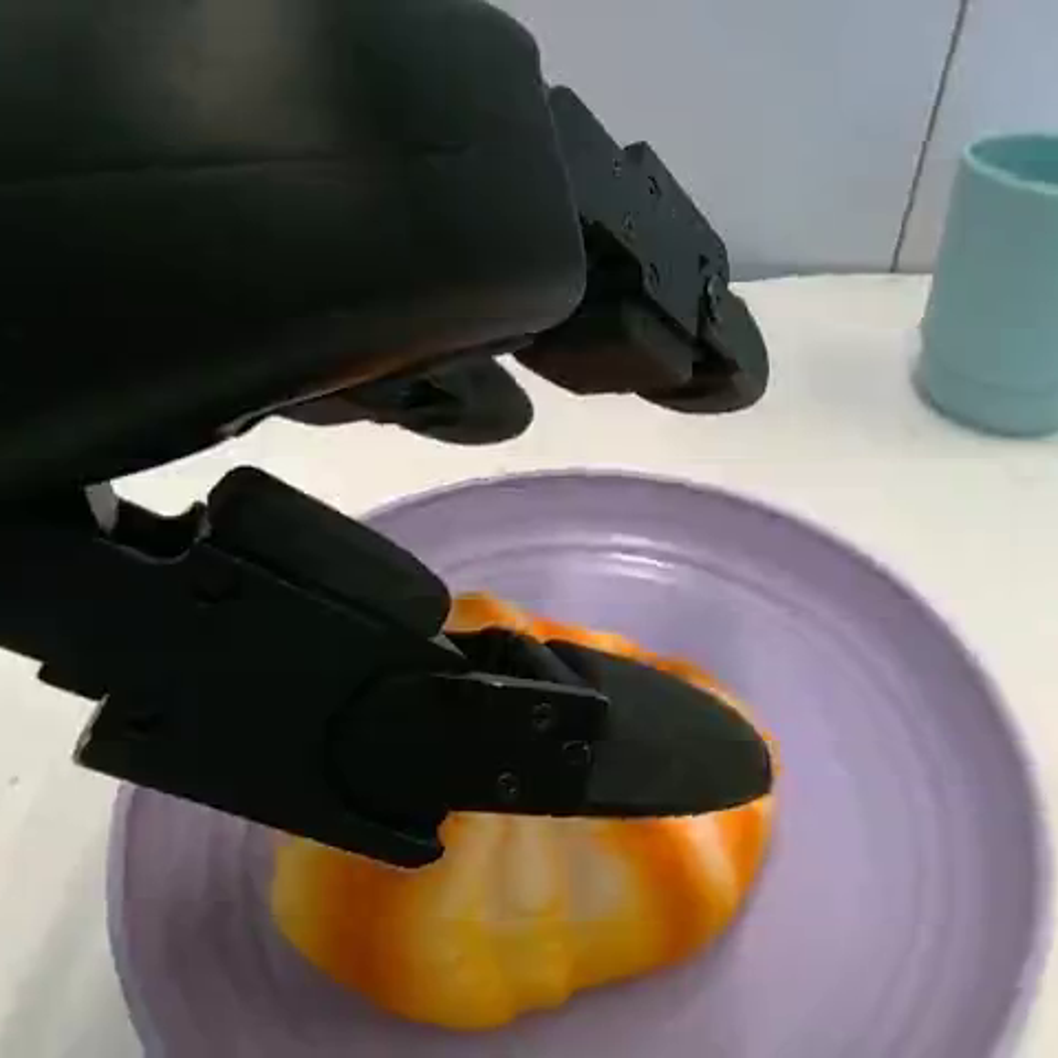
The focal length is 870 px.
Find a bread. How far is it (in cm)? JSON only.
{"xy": [541, 904], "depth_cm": 15.6}
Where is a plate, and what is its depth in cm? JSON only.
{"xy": [920, 726], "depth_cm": 20.2}
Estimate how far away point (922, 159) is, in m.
0.40
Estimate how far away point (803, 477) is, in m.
0.30
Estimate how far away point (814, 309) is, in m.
0.40
